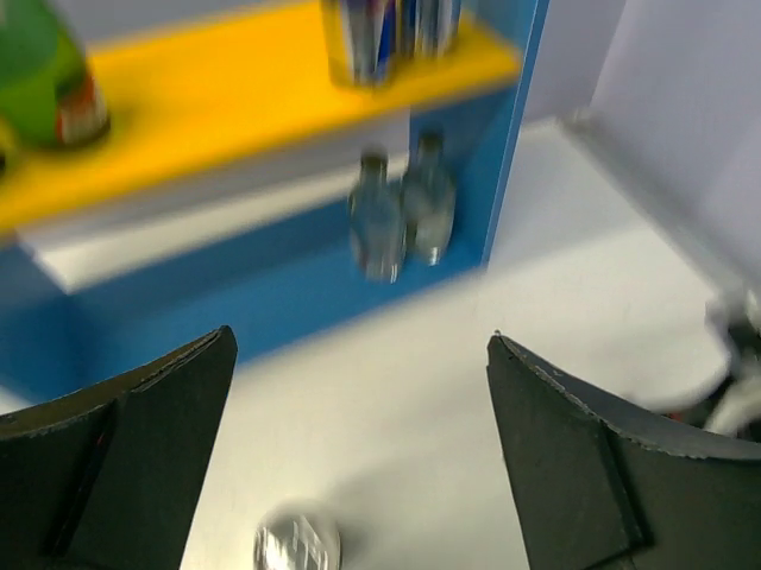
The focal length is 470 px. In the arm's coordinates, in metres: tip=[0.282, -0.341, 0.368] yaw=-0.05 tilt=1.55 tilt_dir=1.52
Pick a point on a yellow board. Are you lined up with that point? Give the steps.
Yellow board: at (218, 92)
Spot straight below the gripper: (372, 543)
Offset right in the picture ≈ -0.126 m
Offset up in the picture ≈ 0.274 m
Picture right, in the arm's axes = (cos(yaw), sin(yaw)) = (cos(-0.05), sin(-0.05)) = (0.999, -0.050)
Picture up, in the arm's axes = (-sin(yaw), cos(yaw)) = (0.050, 0.999)
Move = offset right × picture right + offset up × picture up = -0.126 × (0.999, -0.050) + 0.274 × (0.050, 0.999) = (-0.112, 0.280) m
Target = tip + move = (0.282, -0.341) + (-0.112, 0.280) = (0.170, -0.061) m
Length of the move = √((-0.112)² + 0.280²) = 0.302 m
Lined up (within 0.02 m)? 0.302 ≥ 0.02, so no
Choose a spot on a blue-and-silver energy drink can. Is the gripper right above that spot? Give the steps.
Blue-and-silver energy drink can: at (429, 23)
Spot straight below the gripper: (372, 543)
Offset right in the picture ≈ 0.041 m
Offset up in the picture ≈ 0.298 m
Picture right, in the arm's axes = (cos(yaw), sin(yaw)) = (cos(-0.05), sin(-0.05)) = (0.999, -0.050)
Picture up, in the arm's axes = (-sin(yaw), cos(yaw)) = (0.050, 0.999)
Move = offset right × picture right + offset up × picture up = 0.041 × (0.999, -0.050) + 0.298 × (0.050, 0.999) = (0.056, 0.296) m
Target = tip + move = (0.282, -0.341) + (0.056, 0.296) = (0.338, -0.045) m
Length of the move = √(0.056² + 0.296²) = 0.301 m
Lined up (within 0.02 m)? 0.301 ≥ 0.02, so no
